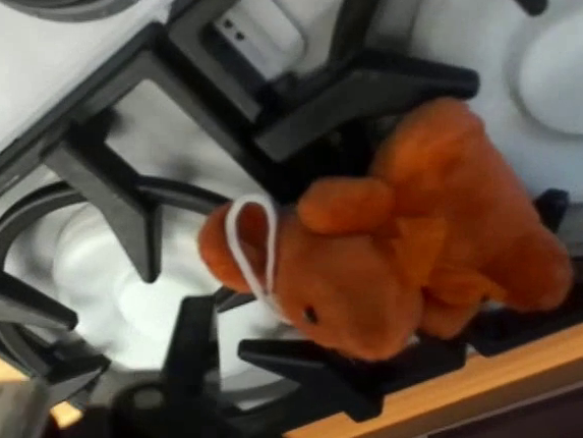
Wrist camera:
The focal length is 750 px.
At which pixel can you see a plush toy, and how far away, in cm?
column 470, row 202, 14.7 cm
What distance separates the stove @ column 4, row 64 from the camera?
The stove @ column 4, row 64 sits about 19.0 cm away.
Is the surface at column 18, row 251 more in the foreground than the surface at column 243, row 268?
no
